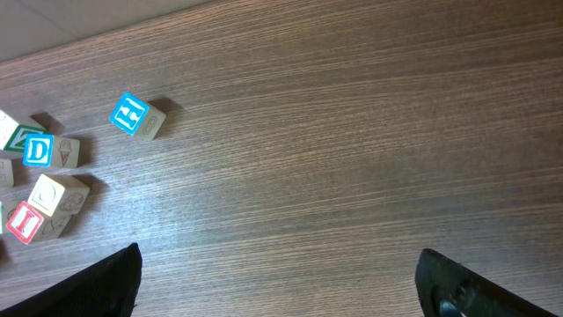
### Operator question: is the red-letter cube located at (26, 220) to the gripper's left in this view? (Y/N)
Y

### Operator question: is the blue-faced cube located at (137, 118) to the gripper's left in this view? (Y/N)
Y

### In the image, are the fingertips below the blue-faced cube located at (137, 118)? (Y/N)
Y.

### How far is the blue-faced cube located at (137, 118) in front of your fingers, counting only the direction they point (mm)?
Roughly 169 mm ahead of the tips.

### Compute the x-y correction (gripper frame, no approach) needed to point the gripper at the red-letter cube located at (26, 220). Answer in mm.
Shift 228 mm to the left and 86 mm down.

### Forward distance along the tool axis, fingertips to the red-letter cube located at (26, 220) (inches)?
Close to 5.3 in.

